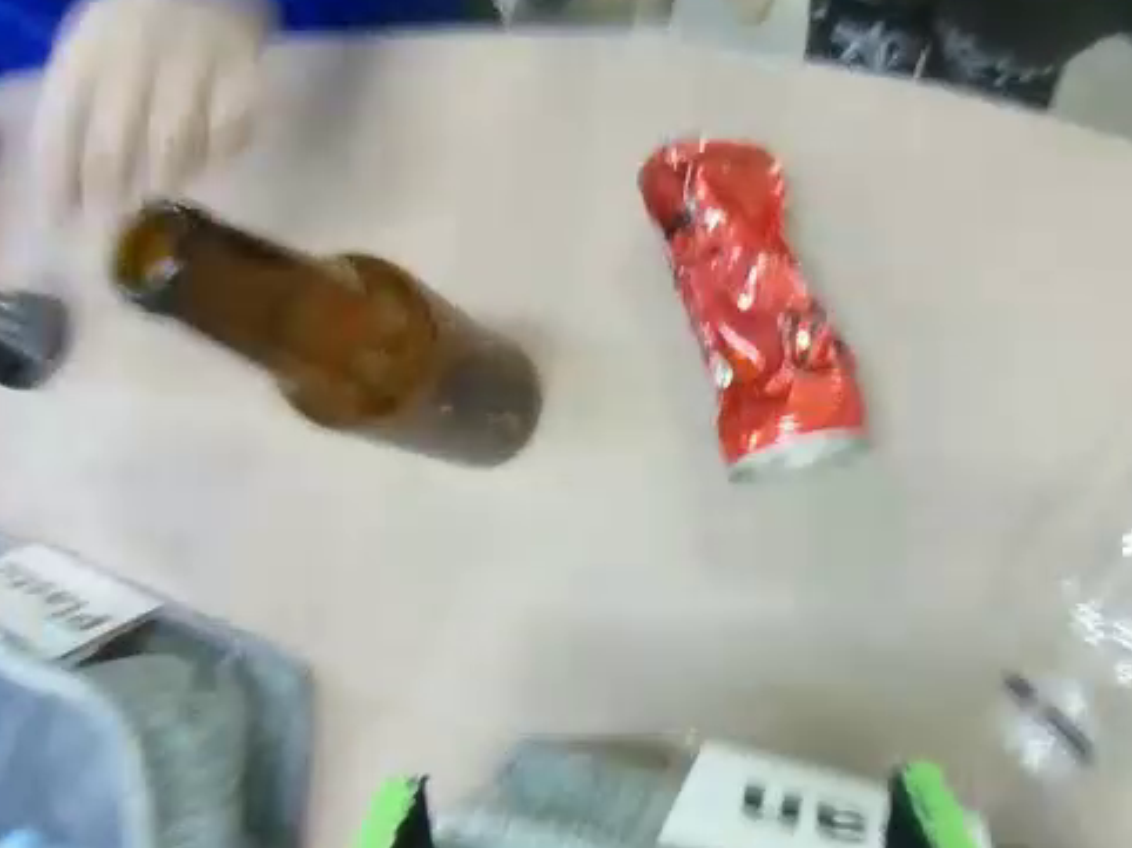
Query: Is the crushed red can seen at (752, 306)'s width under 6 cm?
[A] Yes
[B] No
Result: A
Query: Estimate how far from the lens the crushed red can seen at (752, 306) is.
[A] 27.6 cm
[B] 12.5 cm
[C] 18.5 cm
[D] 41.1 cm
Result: A
